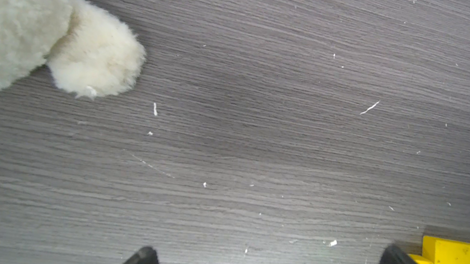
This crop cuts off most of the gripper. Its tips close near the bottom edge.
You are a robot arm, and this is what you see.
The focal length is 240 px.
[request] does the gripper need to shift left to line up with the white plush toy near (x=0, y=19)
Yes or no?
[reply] Yes.
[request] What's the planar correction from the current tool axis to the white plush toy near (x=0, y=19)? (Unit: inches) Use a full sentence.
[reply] The in-plane displacement from the gripper axis to the white plush toy near (x=0, y=19) amounts to 5.1 inches left and 3.1 inches up.
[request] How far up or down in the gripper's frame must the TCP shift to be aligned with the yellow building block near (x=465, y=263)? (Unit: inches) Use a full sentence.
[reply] The up/down move of the end effector in its own frame that lines it up with the yellow building block near (x=465, y=263) is 4.0 inches down.
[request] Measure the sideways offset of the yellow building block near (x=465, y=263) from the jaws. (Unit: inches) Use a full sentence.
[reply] With respect to the gripper tips, the lateral displacement of the yellow building block near (x=465, y=263) is 6.8 inches right.
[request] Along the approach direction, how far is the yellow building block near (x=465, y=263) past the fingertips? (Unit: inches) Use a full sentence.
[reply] Along where the gripper points, the separation between its tips and the yellow building block near (x=465, y=263) is 2.8 inches.
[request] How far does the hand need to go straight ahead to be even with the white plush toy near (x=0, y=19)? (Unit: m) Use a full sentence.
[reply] Along the tool axis, the white plush toy near (x=0, y=19) sits beyond the tool tip by 0.067 meters.
